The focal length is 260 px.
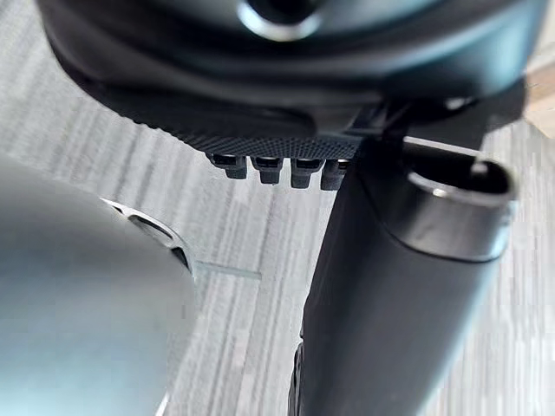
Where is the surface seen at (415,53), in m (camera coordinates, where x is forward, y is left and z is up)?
(0.038, -0.019, 0.025)

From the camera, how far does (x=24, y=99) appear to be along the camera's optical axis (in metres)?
0.496

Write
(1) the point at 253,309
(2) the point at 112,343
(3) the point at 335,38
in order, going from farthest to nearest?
(1) the point at 253,309 → (2) the point at 112,343 → (3) the point at 335,38

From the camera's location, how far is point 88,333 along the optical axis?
131 mm

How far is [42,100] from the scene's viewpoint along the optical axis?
1.666 feet

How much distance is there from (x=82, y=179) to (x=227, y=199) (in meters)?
0.292

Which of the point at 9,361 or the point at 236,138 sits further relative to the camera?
the point at 9,361

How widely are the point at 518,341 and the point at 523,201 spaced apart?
0.701 meters

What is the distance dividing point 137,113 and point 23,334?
11.0cm

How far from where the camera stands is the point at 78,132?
52.7 centimetres

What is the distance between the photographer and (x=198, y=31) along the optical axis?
0.039 meters

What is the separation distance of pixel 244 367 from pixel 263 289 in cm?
18.5

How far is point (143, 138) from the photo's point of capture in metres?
0.578

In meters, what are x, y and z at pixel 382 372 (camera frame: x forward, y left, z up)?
(0.048, -0.018, -0.028)

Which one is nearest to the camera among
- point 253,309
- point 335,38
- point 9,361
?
point 335,38

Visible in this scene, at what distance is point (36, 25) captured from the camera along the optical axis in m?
0.518

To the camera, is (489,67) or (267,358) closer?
(489,67)

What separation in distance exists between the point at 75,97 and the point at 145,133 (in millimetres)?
142

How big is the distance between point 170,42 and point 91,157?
63.2 cm

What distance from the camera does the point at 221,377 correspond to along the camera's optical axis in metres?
0.594

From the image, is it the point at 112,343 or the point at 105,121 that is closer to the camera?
the point at 112,343

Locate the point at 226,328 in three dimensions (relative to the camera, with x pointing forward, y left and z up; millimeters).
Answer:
(613, 146, -256)

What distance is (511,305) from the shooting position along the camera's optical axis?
46.98 inches
